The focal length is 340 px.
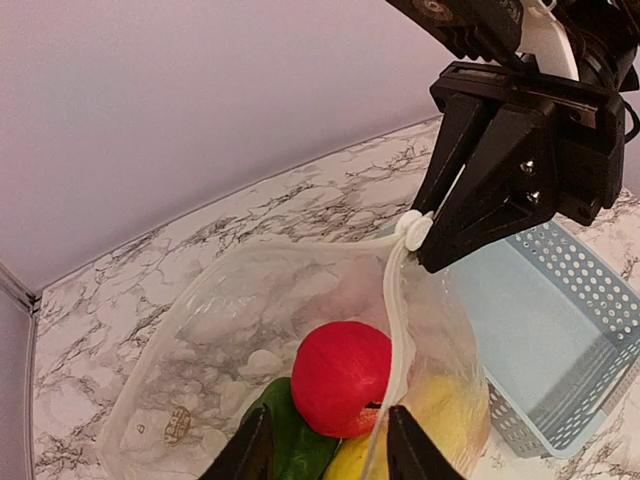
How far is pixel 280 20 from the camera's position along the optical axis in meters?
0.45

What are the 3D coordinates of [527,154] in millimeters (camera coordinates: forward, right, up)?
(116, 81, 37)

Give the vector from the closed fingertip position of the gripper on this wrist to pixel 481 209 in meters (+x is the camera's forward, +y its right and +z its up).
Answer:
(0.049, 0.069, 0.070)

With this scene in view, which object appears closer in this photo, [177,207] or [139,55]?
[139,55]

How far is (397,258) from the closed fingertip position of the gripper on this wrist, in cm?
7.0

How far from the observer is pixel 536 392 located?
295 mm

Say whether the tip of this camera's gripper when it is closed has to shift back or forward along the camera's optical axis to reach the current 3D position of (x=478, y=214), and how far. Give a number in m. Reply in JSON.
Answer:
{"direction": "forward", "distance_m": 0.050}

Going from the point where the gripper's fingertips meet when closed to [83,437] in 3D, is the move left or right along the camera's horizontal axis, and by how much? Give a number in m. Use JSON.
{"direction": "left", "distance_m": 0.325}

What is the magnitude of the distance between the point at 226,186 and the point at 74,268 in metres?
0.36

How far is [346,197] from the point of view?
54.1 cm

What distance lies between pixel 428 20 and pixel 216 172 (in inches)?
20.95

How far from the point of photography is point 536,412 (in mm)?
280

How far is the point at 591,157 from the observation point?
0.351 feet

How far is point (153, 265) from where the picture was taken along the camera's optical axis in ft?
1.66

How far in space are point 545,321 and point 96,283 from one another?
690mm

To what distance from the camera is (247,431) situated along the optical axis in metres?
0.08

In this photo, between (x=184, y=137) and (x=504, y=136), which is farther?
(x=184, y=137)

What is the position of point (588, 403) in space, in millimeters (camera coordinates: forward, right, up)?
(241, 261, -156)

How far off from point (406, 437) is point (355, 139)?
64.8cm

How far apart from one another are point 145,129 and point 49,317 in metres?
0.38

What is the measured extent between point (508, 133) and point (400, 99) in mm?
590

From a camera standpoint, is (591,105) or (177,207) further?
(177,207)

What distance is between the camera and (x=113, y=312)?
45.2 centimetres

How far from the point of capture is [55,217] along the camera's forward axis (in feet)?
1.55

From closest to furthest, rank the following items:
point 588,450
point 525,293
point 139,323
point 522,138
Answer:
point 522,138
point 588,450
point 525,293
point 139,323

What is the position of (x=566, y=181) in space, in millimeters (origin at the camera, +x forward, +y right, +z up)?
(130, 114, 31)

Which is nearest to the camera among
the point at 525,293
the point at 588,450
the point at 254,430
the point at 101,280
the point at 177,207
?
the point at 254,430
